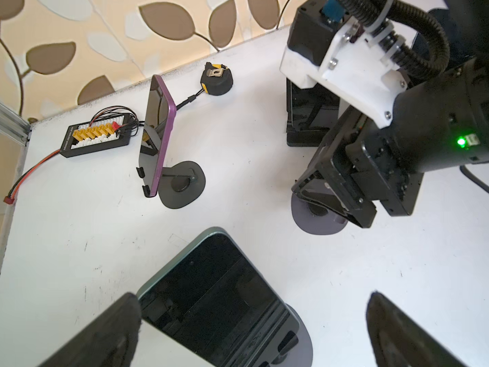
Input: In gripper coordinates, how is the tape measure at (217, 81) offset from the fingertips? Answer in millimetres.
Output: 68 mm left / 39 mm up / 429 mm forward.
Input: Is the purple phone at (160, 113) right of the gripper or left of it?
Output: Left.
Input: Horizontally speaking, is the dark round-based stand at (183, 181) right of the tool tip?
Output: No.
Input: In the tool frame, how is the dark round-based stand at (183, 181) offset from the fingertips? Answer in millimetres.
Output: 117 mm left / 95 mm down / 283 mm forward.
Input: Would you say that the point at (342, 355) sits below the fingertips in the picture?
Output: Yes.
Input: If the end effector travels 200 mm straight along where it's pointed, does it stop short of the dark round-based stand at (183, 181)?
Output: Yes.
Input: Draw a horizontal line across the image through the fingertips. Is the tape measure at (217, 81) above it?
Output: Yes.
